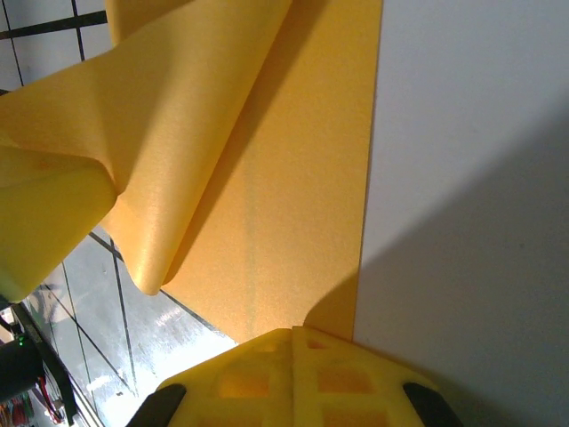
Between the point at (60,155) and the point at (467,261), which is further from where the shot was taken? The point at (60,155) is the more distant one.
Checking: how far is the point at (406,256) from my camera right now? Looks like 2.6 inches.
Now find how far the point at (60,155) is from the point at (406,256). About 3.6 inches.
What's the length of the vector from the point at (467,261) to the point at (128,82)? 3.4 inches or so.
